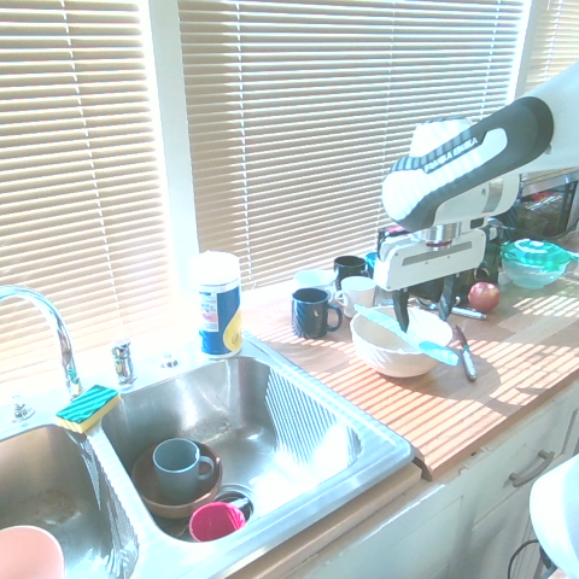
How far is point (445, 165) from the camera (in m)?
0.54
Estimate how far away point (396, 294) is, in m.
0.80
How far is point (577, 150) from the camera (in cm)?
43.6
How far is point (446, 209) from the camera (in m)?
0.60
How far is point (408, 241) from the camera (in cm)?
75.4
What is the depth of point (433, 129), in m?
0.68
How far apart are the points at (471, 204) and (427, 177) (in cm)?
8.8
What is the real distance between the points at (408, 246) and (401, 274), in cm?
4.6
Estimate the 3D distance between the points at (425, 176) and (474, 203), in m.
0.09
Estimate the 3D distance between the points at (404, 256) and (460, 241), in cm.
10.4
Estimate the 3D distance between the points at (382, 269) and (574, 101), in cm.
36.6
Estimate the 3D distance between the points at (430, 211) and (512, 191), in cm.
12.1
